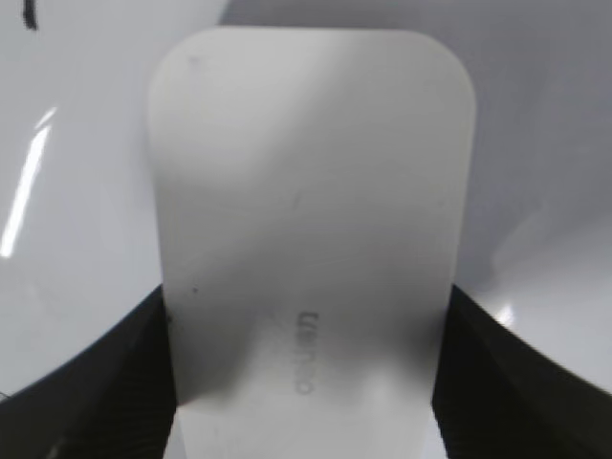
Q: Could you figure out which of pixel (585, 45) and the eraser at (311, 239) is farther away?
A: pixel (585, 45)
Q: Along the viewing direction, how far away is pixel (409, 166)?
A: Depth: 9.2 centimetres.
Q: Work out how far pixel (478, 189) is from the camera's viewpoint.
A: 14.0 centimetres from the camera.
Q: Let me know the depth of pixel (431, 119).
A: Roughly 8.9 centimetres from the viewpoint.
Q: I'd like the distance from the camera to pixel (410, 231).
A: Pixel (410, 231) sits about 9.6 centimetres away.
